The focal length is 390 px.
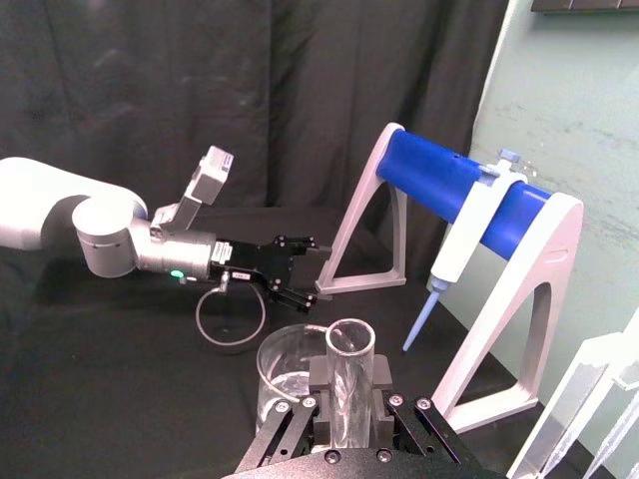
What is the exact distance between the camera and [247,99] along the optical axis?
80.1 cm

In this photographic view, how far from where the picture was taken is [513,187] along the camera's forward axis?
0.372 meters

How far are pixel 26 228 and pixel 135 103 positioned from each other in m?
0.421

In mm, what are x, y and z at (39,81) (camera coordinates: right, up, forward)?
(-500, 285, 698)

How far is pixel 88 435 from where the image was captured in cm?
37.8

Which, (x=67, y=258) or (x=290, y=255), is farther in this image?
(x=67, y=258)

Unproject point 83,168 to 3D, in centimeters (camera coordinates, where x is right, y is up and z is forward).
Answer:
(-47.5, 14.6, 78.8)

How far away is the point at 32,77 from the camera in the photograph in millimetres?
693

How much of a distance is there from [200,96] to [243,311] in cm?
45.7

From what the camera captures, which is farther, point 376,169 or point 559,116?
point 559,116

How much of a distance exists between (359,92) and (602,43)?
0.439m

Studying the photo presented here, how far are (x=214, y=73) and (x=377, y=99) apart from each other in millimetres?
354

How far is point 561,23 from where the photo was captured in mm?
729

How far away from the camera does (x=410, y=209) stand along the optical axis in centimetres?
103.4

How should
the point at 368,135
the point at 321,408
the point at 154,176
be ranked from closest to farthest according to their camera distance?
the point at 321,408 < the point at 154,176 < the point at 368,135

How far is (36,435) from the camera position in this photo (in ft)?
1.219

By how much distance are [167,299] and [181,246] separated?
0.160m

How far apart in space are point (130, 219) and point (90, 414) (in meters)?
0.207

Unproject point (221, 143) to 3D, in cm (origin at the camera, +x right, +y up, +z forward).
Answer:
(-20.7, 20.6, 83.1)

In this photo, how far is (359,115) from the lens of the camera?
88.4cm

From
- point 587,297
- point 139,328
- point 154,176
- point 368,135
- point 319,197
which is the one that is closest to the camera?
point 139,328

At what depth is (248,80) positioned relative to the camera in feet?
2.569

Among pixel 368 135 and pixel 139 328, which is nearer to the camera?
pixel 139 328
